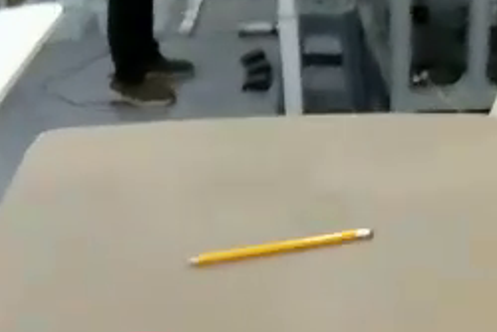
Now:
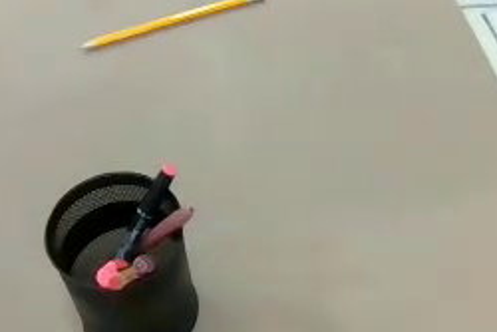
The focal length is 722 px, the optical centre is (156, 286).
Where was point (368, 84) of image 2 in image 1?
out of view
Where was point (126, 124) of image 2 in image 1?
out of view
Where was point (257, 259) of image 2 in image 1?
out of view
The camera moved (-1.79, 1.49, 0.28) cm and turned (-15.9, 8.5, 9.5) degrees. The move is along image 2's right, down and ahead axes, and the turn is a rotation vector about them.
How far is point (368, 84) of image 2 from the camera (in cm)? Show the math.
In image 1: out of view, so can't triangulate
Depth: about 58.3 cm
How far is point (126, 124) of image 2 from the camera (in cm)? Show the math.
In image 1: out of view, so can't triangulate
Depth: about 59.5 cm
